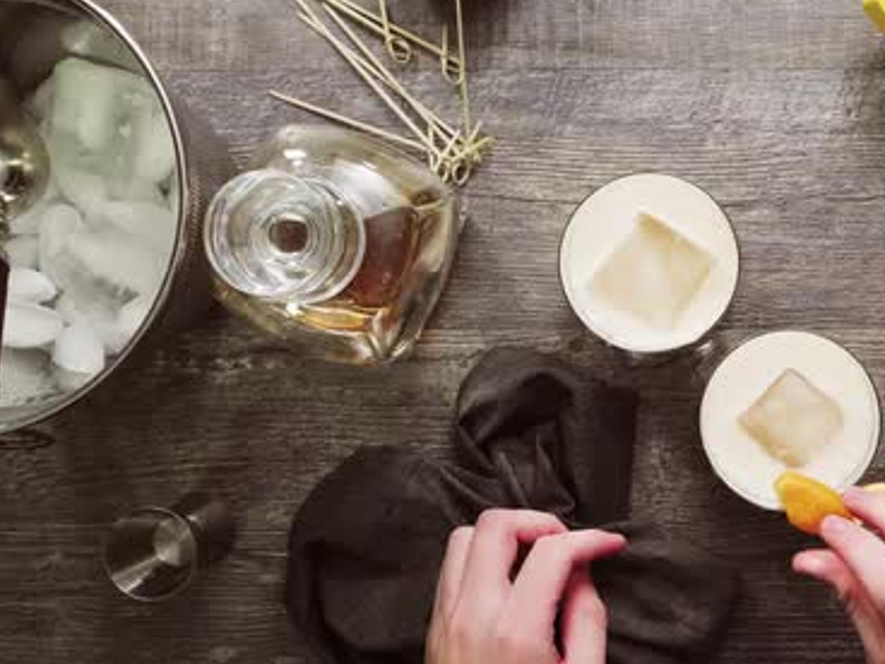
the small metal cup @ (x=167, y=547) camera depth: 807 millimetres
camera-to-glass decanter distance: 694 millimetres
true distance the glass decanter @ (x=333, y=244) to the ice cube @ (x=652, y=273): 154 millimetres
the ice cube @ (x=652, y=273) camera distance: 774 millimetres
